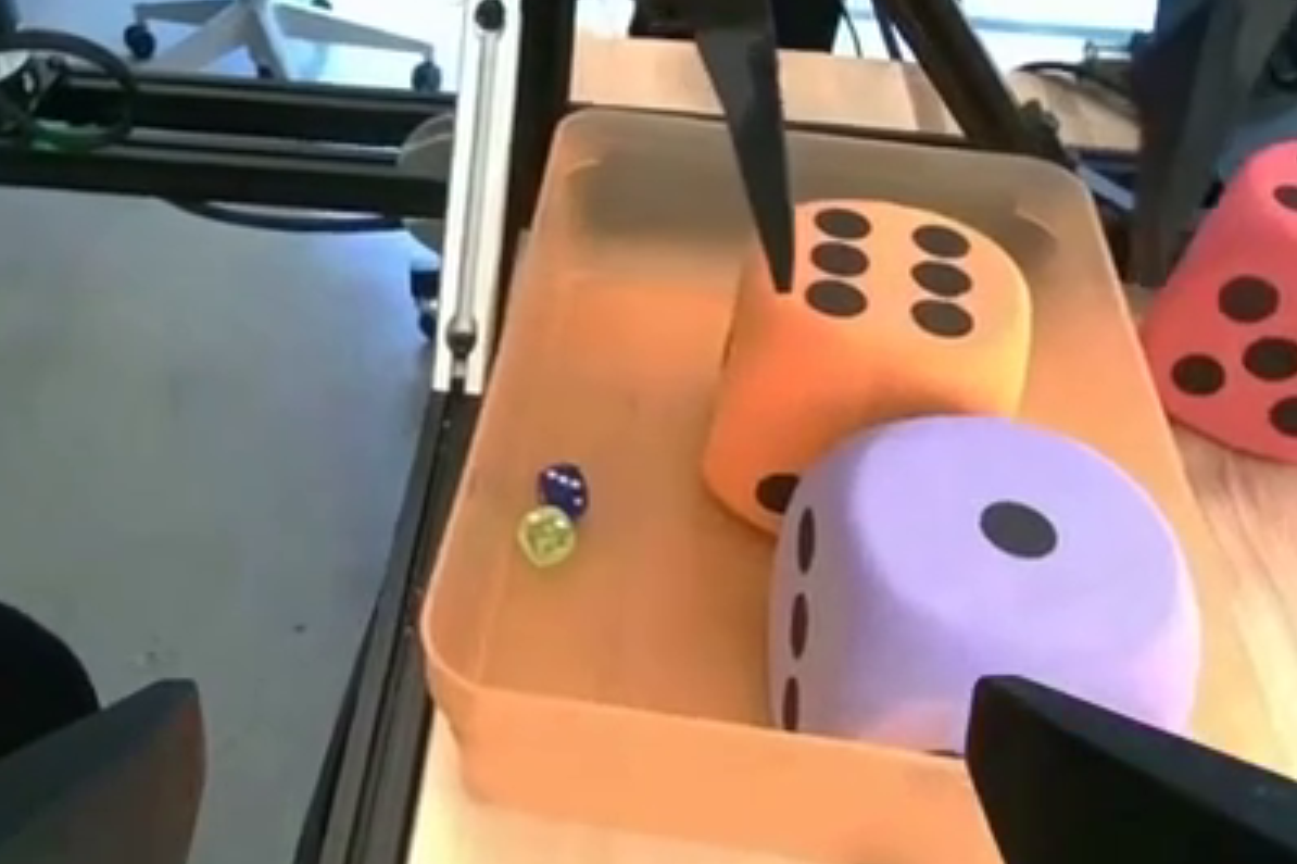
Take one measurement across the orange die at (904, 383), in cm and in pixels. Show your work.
True size ≈ 8.0 cm
Edges: (727, 343), (1016, 409)
Size in pixels = √((1016 - 727)² + (409 - 343)²) = 296 px
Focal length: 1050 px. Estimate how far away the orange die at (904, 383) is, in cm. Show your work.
Distance = focal length · true size / size in pixels = 1050 · 8.0 / 296 = 28.4 cm
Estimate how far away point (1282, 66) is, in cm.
47.8
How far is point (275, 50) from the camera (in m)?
1.990
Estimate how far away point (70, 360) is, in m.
1.631
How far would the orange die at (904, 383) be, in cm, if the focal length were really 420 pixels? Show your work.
Distance = focal length · true size / size in pixels = 420 · 8.0 / 296 = 11.4 cm
